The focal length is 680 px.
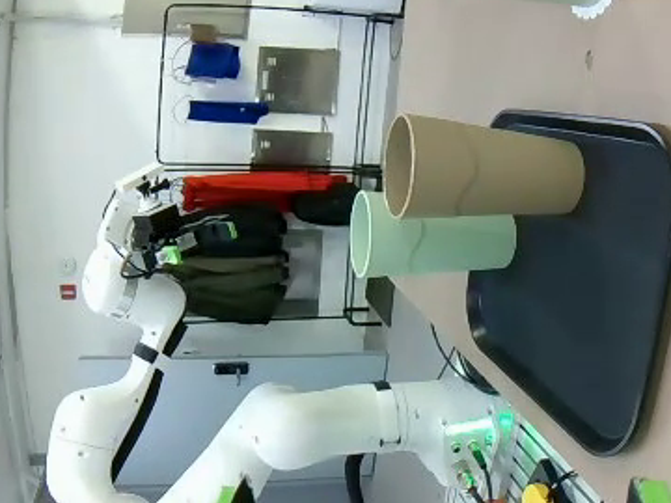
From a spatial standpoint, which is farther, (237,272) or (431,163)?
(237,272)

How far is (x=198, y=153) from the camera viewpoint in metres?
4.213

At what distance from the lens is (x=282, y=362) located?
4.256 meters

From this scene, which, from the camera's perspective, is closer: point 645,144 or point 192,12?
point 645,144

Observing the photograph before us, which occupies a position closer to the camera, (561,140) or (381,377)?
(561,140)

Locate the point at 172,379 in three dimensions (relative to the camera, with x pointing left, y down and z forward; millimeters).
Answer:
(1022, 769, 4059)

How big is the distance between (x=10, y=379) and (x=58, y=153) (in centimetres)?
153.2

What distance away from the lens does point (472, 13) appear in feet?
2.629

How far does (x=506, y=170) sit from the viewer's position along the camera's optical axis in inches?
20.61

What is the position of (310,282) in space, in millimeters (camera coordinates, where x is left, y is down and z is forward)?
(171, 204, 4540)

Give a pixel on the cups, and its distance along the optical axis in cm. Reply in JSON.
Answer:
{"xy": [487, 164], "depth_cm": 51.9}

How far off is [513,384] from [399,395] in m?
0.356

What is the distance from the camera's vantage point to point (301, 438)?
2.990ft

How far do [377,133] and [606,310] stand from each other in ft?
13.067

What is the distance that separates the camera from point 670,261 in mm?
419

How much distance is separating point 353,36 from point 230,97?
2.867ft

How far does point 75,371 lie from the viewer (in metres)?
4.478

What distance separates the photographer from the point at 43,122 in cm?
407.8
